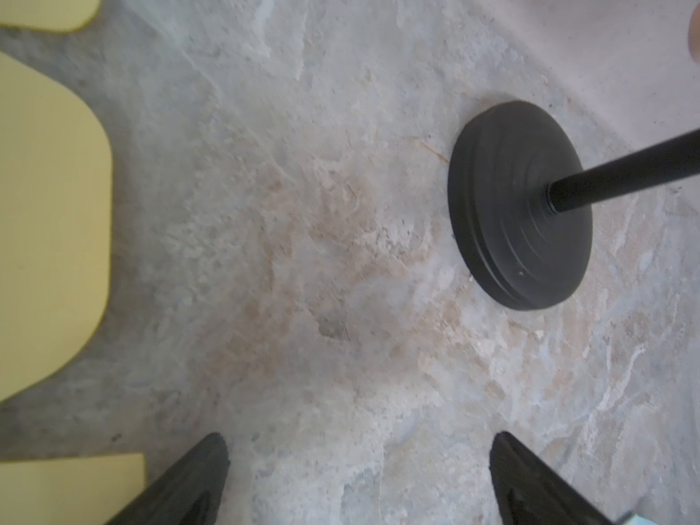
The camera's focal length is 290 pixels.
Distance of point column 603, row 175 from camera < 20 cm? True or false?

True

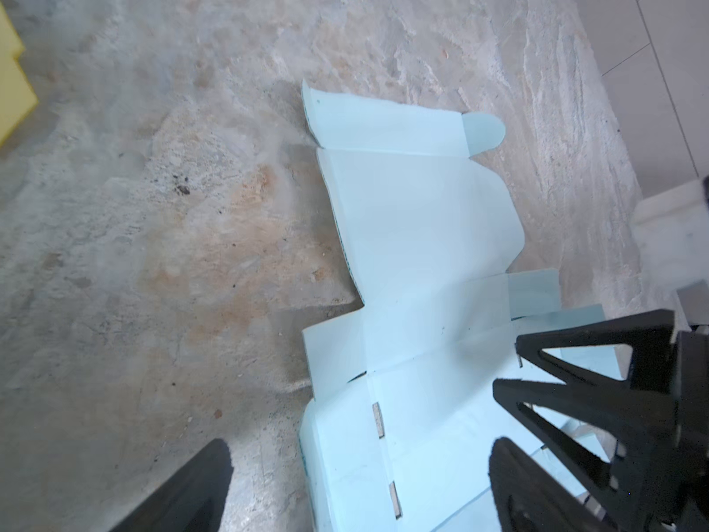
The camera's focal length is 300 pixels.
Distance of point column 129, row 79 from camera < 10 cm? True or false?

False

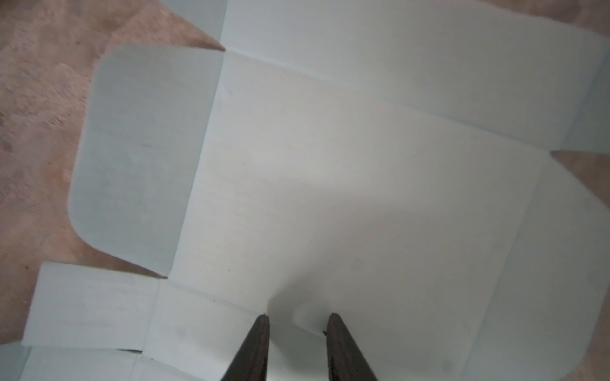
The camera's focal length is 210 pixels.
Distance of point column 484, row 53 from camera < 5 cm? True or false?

False

